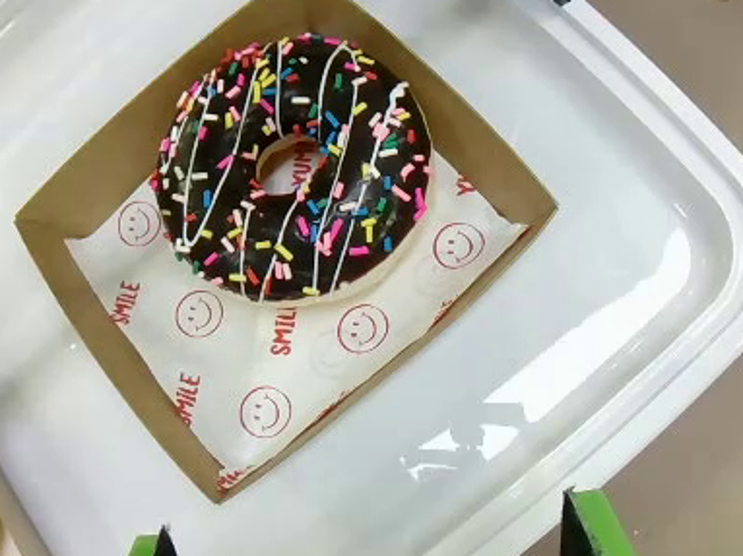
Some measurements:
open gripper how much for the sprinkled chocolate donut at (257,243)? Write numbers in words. nine centimetres
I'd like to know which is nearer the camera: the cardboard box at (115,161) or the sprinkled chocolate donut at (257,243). the sprinkled chocolate donut
